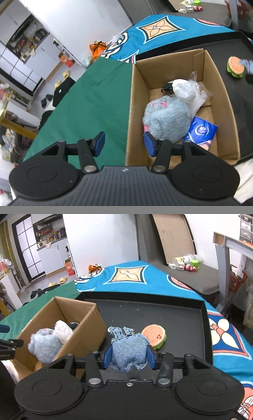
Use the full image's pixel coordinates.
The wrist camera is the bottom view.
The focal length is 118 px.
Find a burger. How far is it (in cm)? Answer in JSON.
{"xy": [155, 335], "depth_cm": 23.6}
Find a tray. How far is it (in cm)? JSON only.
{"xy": [181, 321], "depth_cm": 28.7}
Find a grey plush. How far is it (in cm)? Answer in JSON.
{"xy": [44, 345], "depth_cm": 19.4}
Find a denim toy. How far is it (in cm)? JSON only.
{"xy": [128, 350], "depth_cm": 12.5}
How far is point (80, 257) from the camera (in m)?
1.345
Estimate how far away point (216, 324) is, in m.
0.262
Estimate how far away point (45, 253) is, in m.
1.786
